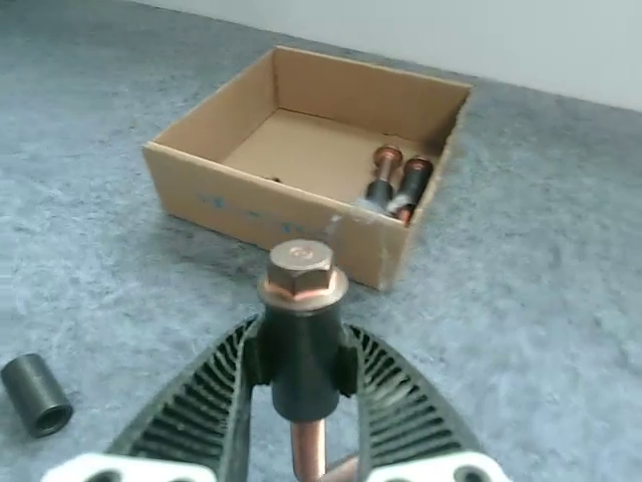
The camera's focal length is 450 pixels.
Estimate depth: the dark sleeve at <301, 387>.
4.3 in
Quick check: how far is the cardboard box at <251, 206> from the copper-coloured bolt at <305, 277>?
5.9 in
Estimate the real-world distance between the dark sleeve at <301, 387> and the spot at <156, 434>.
1.5 in
What depth would a depth sensor at the camera report for the copper-coloured bolt at <305, 277>?
3.8 in
